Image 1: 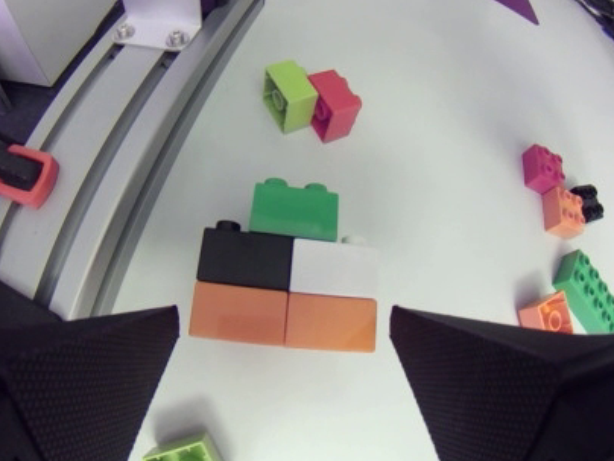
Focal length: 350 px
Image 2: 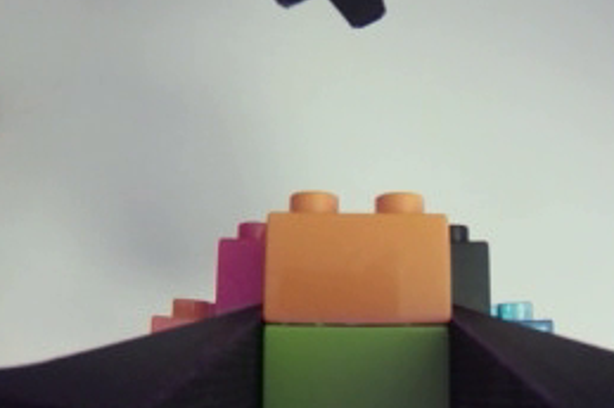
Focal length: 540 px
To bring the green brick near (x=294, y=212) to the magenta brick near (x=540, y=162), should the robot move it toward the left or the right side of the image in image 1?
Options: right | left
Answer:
right
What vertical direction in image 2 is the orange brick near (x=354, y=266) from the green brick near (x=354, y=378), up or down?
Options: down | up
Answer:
up
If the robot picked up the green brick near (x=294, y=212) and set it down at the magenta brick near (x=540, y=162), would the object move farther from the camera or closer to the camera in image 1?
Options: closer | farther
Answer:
farther
